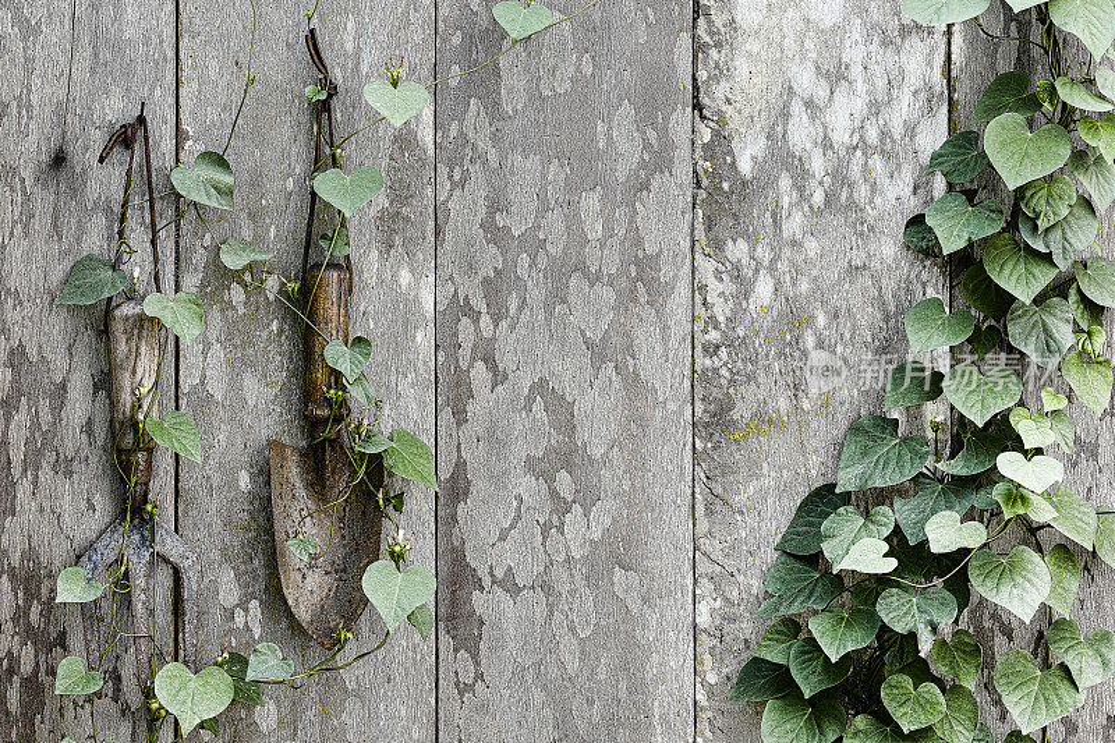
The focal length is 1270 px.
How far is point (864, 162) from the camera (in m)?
0.995
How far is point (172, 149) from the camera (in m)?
0.970
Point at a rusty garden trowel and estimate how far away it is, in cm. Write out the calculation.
Position in the image: (324, 487)
Opposite edges: (321, 266), (324, 646)
Size in pixels = √((324 − 321)² + (646 − 266)²) = 380 px
Actual size ≈ 28.8 cm
Distance from the camera = focal length × actual size / size in pixels = 1270 × 28.8 / 380 = 96.3 cm
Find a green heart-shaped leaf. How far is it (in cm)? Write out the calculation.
Position in the image: (878, 455)
Opposite edges: (838, 467), (928, 442)
Size in pixels = √((928 − 838)² + (467 − 442)²) = 93 px
Actual size ≈ 7.1 cm
Distance from the camera = focal length × actual size / size in pixels = 1270 × 7.1 / 93 = 97.0 cm
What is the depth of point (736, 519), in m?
1.001
